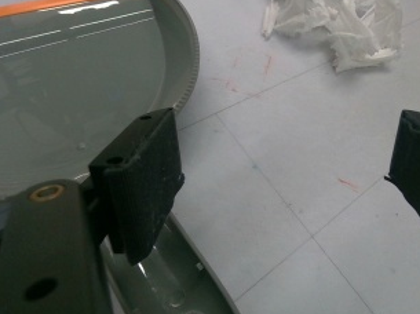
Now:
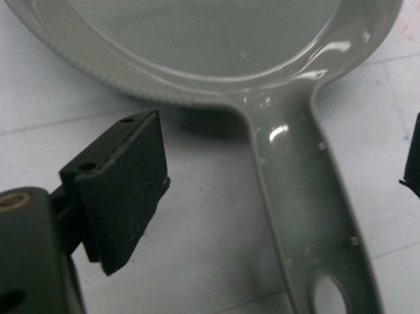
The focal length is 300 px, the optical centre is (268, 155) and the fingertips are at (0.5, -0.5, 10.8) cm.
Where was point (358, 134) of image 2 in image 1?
[210, 177]
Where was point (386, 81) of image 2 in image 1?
[223, 128]
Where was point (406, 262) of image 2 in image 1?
[289, 273]
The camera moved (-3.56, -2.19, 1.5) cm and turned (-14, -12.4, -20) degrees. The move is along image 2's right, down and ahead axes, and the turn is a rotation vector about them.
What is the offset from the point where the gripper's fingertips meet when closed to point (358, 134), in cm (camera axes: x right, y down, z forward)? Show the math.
Match in image 1: (210, 177)
Lens distortion: small
Without the rotation = (210, 177) rotated by (14, 12.4, 20) degrees = (283, 95)
Disparity in x = 283 - 358 = -75 px
Pixels from centre = 283 - 268 = 15 px
Depth = (focal length * move right - pixels from centre * move ahead) / disparity = (300 * (-3.56) - 15 * 1.5) / (-75) = (-1068 - 22.5) / (-75) = -1090.5 / (-75) = 14.5 cm
Right of the camera = (x - centre x) * depth / focal length = (358 - 268) * 14.5 / 300 = 4.3 cm
Down from the camera = (y - centre y) * depth / focal length = (134 - 155) * 14.5 / 300 = -1.0 cm
From the fingertips = (right, down, depth) - fingertips = (4.3, -1.0, 14.5) - (0.5, -0.5, 10.8) = (3.8, -0.5, 3.7) cm
Is that point where the fingertips would close? no
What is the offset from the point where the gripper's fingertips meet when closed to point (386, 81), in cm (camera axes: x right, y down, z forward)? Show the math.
Match in image 1: (223, 128)
Lens distortion: small
Without the rotation = (223, 128) rotated by (14, 12.4, 20) degrees = (312, 49)
Disparity in x = 312 - 386 = -74 px
Pixels from centre = 312 - 268 = 44 px
Depth = (focal length * move right - pixels from centre * move ahead) / disparity = (300 * (-3.56) - 44 * 1.5) / (-74) = (-1068 - 66) / (-74) = -1134 / (-74) = 15.3 cm
Right of the camera = (x - centre x) * depth / focal length = (386 - 268) * 15.3 / 300 = 6.0 cm
Down from the camera = (y - centre y) * depth / focal length = (81 - 155) * 15.3 / 300 = -3.8 cm
From the fingertips = (right, down, depth) - fingertips = (6.0, -3.8, 15.3) - (0.5, -0.5, 10.8) = (5.5, -3.3, 4.5) cm
Is that point where the fingertips would close? no
